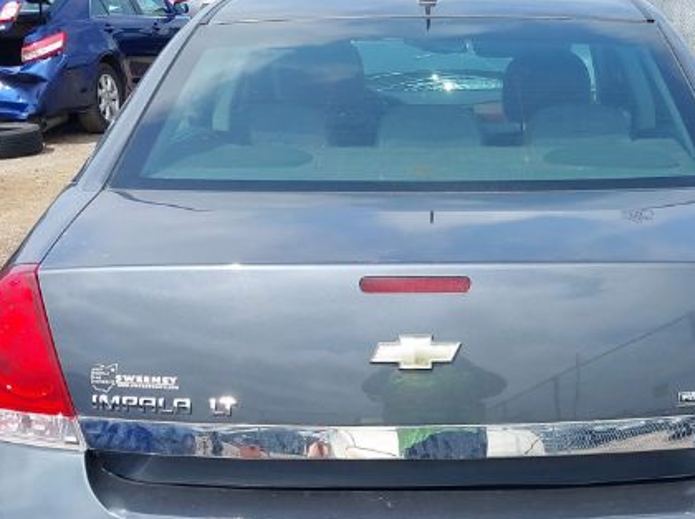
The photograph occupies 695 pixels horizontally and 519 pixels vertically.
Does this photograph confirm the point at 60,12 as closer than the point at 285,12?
No

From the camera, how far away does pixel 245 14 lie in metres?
3.25

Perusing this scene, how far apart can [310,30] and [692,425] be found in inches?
65.1

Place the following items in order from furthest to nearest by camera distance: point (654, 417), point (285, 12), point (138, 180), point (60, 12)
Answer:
1. point (60, 12)
2. point (285, 12)
3. point (138, 180)
4. point (654, 417)

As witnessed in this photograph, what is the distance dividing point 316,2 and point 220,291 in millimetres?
1512

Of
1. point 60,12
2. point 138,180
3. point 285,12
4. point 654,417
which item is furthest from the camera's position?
point 60,12

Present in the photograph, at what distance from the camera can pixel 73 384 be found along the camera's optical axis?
208 centimetres

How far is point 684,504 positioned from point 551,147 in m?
1.01

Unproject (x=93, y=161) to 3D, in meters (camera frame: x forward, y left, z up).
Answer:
(2.77, 0.59, 0.23)

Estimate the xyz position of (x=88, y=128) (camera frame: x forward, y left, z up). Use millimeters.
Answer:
(11497, 2502, 1270)

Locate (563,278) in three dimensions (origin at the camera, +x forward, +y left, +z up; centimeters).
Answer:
(197, -38, -3)

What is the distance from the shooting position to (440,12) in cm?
315

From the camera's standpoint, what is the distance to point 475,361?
6.33 feet

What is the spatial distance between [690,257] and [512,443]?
1.59 ft

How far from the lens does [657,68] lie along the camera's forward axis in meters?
2.90

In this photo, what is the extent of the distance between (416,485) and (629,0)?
1.93m

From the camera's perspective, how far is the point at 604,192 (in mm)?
2404

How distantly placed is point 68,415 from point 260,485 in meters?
0.37

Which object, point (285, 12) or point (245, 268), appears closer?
point (245, 268)

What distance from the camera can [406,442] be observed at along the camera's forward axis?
1.96 meters

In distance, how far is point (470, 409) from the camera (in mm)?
1936

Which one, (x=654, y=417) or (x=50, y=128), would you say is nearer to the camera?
(x=654, y=417)

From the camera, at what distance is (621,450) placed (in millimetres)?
1944
